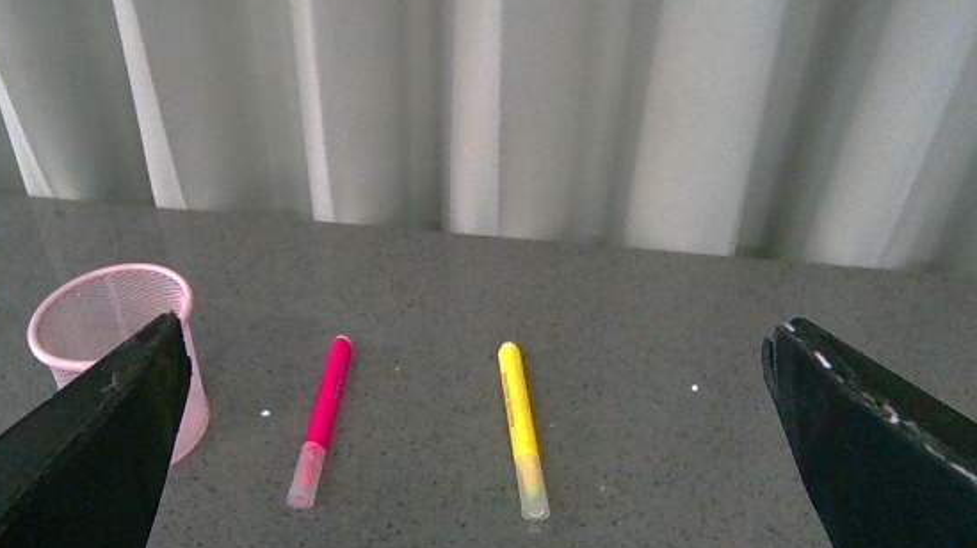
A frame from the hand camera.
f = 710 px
Need the left-right offset of the cup at (100, 308) wrt the fingertips.
20.2 cm to the left
Vertical offset of the pink pen at (303, 491) w.r.t. gripper axis, gripper frame.
29.7 cm down
how far sideways is the pink pen at (303, 491) from the tool tip
7.0 cm to the left
